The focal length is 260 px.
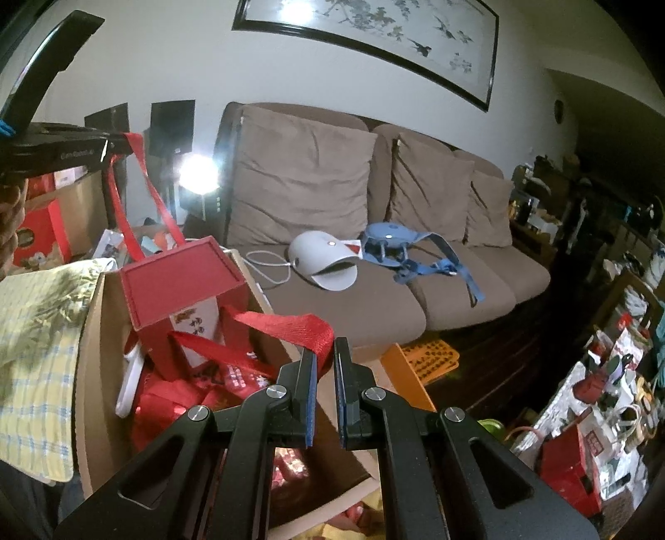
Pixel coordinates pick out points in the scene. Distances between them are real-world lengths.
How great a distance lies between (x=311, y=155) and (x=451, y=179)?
29.73 inches

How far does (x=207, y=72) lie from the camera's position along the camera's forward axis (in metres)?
0.749

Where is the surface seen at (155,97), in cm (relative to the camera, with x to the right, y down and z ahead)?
(-74.0, -77.0, 71.4)

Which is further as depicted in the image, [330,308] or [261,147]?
[261,147]

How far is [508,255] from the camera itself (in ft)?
4.159

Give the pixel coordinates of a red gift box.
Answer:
(183,290)

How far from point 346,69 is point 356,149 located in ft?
1.618

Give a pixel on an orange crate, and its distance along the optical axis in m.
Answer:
(423,357), 0.911 m

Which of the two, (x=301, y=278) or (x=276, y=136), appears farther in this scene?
(x=276, y=136)

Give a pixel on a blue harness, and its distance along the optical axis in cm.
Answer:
(399, 245), 90.0 cm

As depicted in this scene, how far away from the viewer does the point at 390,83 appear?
104.3cm

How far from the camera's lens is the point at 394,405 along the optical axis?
7.2cm

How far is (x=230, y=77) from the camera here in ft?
2.635

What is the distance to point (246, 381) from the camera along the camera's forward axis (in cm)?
27.8

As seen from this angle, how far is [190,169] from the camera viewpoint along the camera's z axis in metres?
0.549

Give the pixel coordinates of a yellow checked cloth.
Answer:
[38,332]

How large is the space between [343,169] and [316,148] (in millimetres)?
134

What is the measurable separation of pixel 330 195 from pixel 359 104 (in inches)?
24.04

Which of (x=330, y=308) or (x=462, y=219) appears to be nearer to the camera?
(x=330, y=308)

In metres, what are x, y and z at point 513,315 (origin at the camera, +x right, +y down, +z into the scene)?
(1.312, 0.279, 1.421)

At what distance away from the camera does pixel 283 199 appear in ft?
2.722

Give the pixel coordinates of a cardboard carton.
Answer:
(89, 332)

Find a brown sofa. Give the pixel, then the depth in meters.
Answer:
(353,298), 0.709 meters
